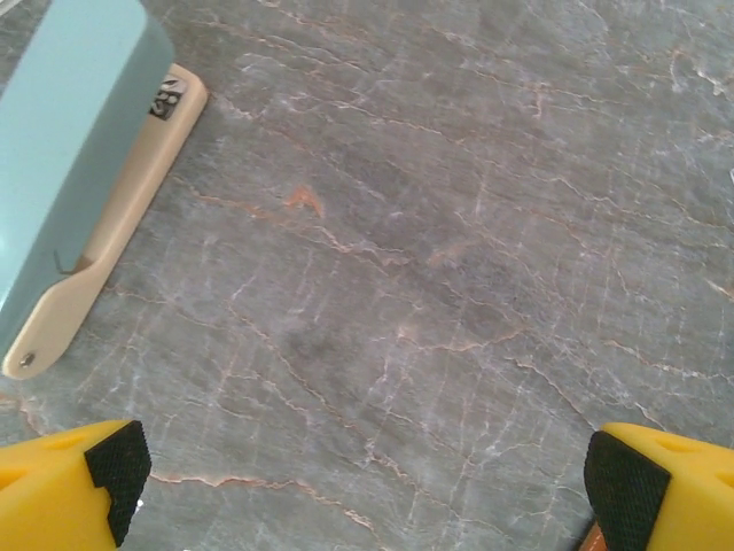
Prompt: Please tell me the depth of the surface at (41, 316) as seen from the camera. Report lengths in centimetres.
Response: 17.1

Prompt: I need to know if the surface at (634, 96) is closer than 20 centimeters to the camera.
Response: No

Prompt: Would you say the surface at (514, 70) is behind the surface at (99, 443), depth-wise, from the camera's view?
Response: Yes

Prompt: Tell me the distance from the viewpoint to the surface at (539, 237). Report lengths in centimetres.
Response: 23.2

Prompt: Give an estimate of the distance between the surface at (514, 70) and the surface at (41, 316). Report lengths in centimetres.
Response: 25.4

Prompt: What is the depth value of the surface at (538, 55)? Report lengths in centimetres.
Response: 24.9

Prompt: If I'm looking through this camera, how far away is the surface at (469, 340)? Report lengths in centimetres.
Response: 22.0

